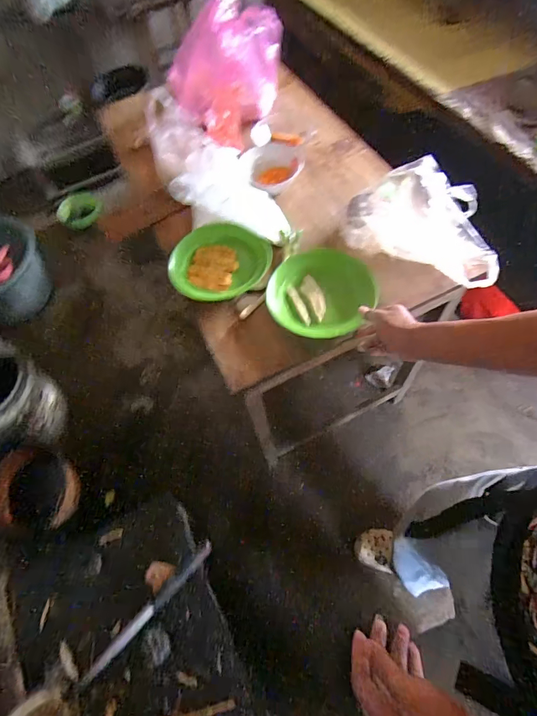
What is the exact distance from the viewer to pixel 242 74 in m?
1.029

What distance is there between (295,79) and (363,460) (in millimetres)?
1263

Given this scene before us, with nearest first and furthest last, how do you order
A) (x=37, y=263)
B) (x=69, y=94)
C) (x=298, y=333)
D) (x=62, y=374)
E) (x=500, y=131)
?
(x=298, y=333) < (x=500, y=131) < (x=62, y=374) < (x=37, y=263) < (x=69, y=94)

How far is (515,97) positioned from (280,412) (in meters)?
1.316

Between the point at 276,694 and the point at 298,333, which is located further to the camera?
the point at 276,694

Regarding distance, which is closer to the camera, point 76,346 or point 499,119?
point 499,119

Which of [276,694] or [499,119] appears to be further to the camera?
[499,119]

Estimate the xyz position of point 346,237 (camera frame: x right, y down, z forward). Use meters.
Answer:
(0.171, -0.263, 0.849)

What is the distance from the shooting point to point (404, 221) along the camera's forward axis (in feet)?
2.693

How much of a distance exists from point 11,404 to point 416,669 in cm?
134.3

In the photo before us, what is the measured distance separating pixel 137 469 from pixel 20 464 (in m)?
0.368

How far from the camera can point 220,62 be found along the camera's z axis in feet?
3.245

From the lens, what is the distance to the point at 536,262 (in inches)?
37.16

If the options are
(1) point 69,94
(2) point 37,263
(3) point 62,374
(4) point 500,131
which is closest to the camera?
(4) point 500,131

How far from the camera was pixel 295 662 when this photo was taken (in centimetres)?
86.7

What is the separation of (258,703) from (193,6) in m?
2.786

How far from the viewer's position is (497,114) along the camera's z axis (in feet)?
3.419

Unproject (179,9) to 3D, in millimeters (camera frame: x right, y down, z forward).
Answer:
(-461, -1807, 2016)

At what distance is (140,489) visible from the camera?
137.7cm

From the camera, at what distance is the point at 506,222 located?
95.6cm

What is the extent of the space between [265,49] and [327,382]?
3.376 feet

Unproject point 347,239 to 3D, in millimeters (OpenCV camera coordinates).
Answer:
(173, -259, 847)

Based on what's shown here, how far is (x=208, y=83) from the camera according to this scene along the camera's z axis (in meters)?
1.038
